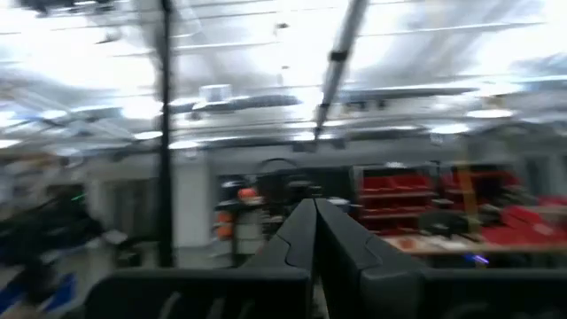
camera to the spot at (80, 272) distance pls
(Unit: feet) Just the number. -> 11.3
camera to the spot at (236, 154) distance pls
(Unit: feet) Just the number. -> 16.5
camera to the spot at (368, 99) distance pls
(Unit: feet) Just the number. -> 13.0
